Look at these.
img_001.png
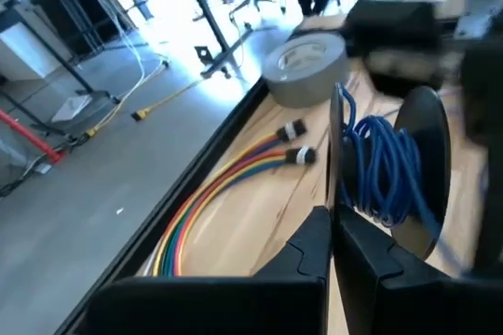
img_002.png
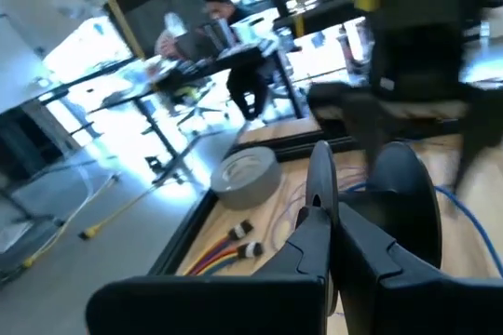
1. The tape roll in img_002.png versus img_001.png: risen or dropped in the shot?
Dropped
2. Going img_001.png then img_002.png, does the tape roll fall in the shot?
Yes
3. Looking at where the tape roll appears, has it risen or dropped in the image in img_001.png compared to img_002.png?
Risen
